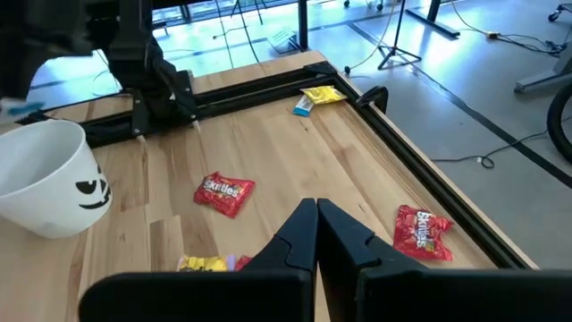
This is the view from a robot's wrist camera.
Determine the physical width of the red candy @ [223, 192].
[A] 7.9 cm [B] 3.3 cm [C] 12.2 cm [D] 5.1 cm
D
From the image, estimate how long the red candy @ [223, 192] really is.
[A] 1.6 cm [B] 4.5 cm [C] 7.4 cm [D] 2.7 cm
C
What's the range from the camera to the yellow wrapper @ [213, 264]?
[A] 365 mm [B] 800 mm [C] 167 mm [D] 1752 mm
A
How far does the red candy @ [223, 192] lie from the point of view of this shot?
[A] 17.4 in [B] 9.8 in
A
